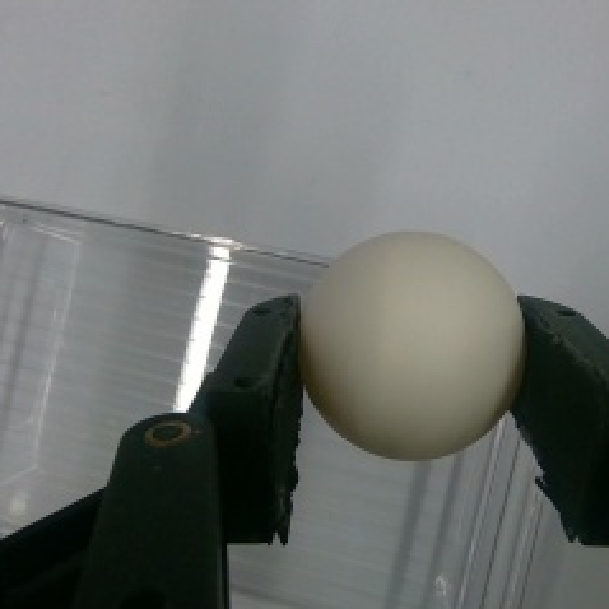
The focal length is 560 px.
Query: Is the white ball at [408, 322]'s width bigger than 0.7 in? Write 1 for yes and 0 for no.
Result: 1
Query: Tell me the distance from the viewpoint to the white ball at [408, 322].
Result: 3.0 in
